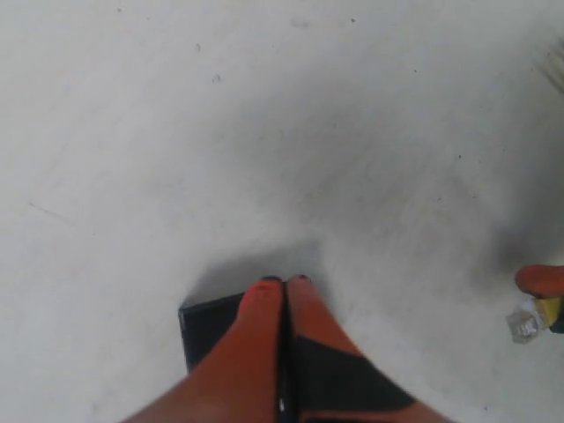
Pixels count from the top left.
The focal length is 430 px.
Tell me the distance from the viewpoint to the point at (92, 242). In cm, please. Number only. 17
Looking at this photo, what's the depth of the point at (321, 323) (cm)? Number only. 9
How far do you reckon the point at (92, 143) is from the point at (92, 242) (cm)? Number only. 4
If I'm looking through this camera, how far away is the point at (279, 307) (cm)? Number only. 10
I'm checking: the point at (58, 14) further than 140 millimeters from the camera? yes
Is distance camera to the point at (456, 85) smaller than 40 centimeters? yes
